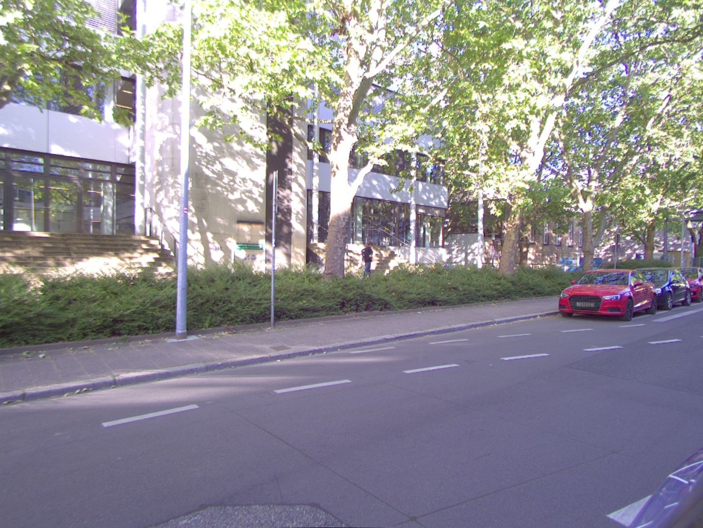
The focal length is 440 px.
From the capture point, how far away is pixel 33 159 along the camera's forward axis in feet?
67.7

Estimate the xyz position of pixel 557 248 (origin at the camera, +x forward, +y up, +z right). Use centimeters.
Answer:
(5452, 184, 2519)

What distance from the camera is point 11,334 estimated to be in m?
6.46

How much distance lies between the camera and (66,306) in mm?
7401

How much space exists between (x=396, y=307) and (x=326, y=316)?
256cm

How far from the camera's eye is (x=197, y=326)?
8344mm

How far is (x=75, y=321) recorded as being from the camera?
721cm

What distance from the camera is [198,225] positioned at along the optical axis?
16.4 metres

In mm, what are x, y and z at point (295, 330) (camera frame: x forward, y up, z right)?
(8940, -1307, -1174)

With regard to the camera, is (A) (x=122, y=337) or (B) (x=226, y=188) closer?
(A) (x=122, y=337)

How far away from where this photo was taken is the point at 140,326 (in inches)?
303

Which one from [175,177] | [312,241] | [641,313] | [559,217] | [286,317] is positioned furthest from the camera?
[559,217]

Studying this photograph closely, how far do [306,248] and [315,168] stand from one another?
12.5 ft

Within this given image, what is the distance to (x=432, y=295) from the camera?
1309 cm

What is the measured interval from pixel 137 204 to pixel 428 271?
10892mm

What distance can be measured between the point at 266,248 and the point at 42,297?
11.3 metres

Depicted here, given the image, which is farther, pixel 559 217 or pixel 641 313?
pixel 559 217

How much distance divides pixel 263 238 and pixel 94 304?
1118 cm

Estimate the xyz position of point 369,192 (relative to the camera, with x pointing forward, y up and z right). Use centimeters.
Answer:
(2920, 462, 115)

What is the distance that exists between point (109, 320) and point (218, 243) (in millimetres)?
9892

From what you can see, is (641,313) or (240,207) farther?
(240,207)

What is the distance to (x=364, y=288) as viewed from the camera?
11.4 m

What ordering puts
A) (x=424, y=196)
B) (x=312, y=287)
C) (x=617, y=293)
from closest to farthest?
1. (x=312, y=287)
2. (x=617, y=293)
3. (x=424, y=196)
